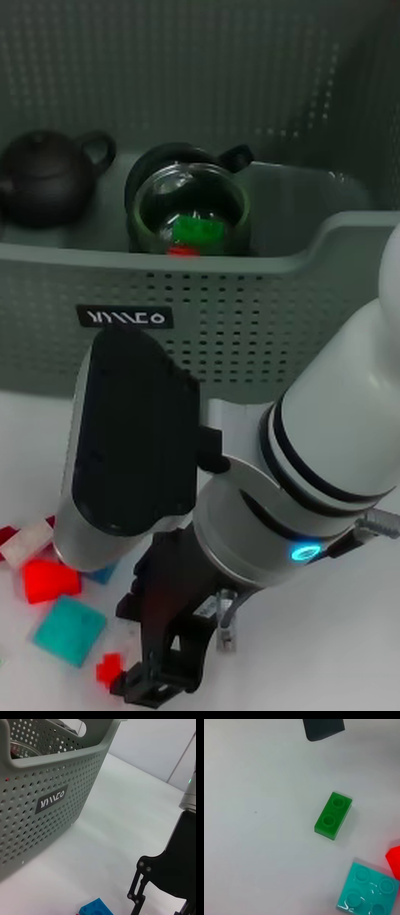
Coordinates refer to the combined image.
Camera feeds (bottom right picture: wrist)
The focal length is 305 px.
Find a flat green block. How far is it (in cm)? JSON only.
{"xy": [333, 815], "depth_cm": 21.6}
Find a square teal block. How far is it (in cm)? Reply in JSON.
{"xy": [369, 891], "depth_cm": 19.3}
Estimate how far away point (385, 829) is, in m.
0.217
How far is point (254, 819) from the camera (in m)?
0.232
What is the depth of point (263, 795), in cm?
24.0
